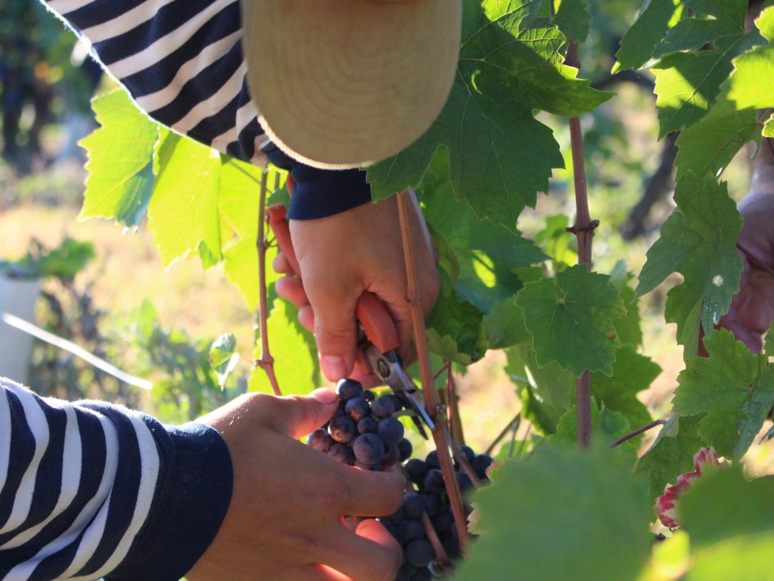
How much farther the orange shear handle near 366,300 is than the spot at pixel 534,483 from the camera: 361 millimetres.
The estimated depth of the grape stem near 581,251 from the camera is 694 millimetres.
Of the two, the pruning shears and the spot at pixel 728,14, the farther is the pruning shears.
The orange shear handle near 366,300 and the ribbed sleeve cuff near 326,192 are 82 millimetres apart.
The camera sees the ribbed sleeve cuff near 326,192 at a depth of 747 millimetres.
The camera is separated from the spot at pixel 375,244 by 750 millimetres.
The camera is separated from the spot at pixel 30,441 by 603 millimetres.
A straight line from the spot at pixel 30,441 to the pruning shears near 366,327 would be 255 millimetres long.
